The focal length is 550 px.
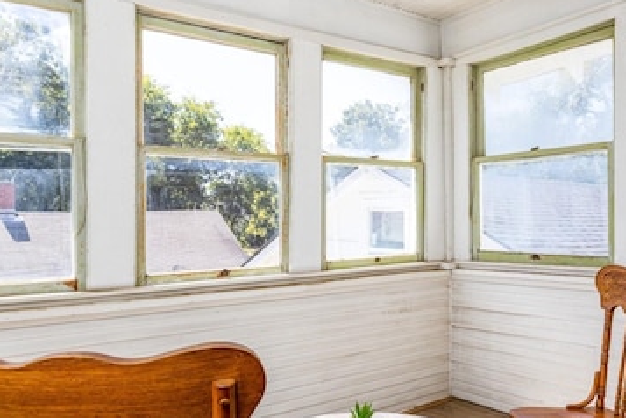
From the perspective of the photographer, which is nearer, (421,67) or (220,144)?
(220,144)

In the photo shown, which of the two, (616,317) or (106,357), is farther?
(616,317)

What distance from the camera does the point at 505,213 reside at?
13.1 feet

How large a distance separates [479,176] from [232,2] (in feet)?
7.14

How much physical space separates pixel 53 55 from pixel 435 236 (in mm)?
2877

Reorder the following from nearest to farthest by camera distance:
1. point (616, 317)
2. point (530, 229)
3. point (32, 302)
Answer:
point (32, 302)
point (616, 317)
point (530, 229)

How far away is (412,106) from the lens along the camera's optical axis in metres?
4.30

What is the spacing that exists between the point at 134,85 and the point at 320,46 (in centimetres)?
130

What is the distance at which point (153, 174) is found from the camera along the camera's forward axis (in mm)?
3106

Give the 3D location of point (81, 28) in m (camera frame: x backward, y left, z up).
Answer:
(-2.88, 1.18, 0.92)

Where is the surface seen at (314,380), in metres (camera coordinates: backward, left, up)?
(-3.51, -0.01, -1.10)

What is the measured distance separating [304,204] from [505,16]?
2.00 metres

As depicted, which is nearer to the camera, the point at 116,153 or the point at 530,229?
the point at 116,153

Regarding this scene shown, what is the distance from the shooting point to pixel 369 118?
403 cm

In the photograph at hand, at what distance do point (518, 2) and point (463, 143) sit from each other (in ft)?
3.42

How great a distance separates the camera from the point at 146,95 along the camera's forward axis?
3.11 meters

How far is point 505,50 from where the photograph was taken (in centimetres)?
388

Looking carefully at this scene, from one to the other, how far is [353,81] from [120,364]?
10.8ft

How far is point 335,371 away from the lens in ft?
11.9

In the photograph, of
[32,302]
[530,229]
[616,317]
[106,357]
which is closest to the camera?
[106,357]

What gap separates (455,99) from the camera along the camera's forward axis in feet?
14.0

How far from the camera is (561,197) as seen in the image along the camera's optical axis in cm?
363

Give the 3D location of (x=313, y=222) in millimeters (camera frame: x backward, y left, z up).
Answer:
(-3649, -4, -89)
